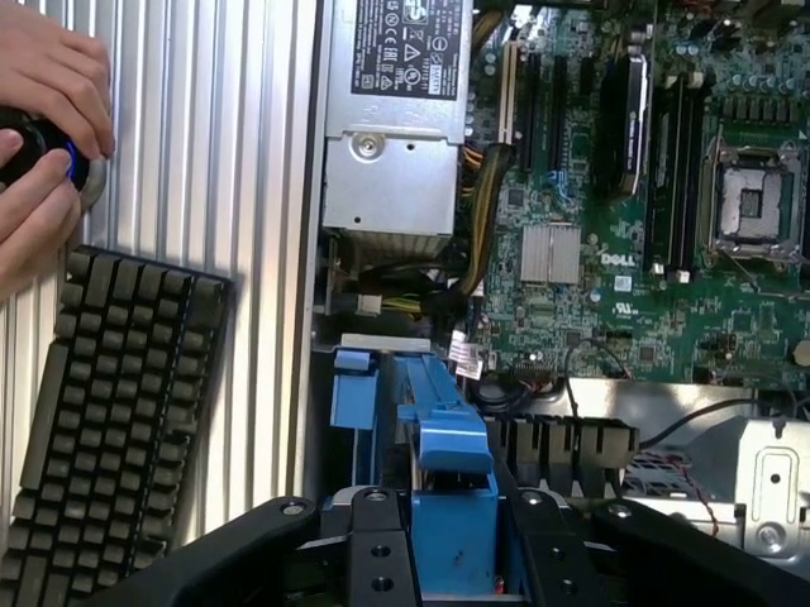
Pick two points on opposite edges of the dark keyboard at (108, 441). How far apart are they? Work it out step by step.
Physical span ≈ 12.0 cm
Opposite edges: (32, 424), (188, 459)
Span in the image = √((188 - 32)² + (459 - 424)²) = 160 px
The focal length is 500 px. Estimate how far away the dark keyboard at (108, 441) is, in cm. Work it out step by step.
Distance from the camera = focal length × physical span / span in the image = 500 × 12.0 / 160 = 37.5 cm
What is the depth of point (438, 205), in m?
0.239
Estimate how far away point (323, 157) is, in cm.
23.9
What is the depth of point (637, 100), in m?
0.316
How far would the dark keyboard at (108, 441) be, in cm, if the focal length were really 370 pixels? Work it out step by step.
Distance from the camera = focal length × physical span / span in the image = 370 × 12.0 / 160 = 27.8 cm
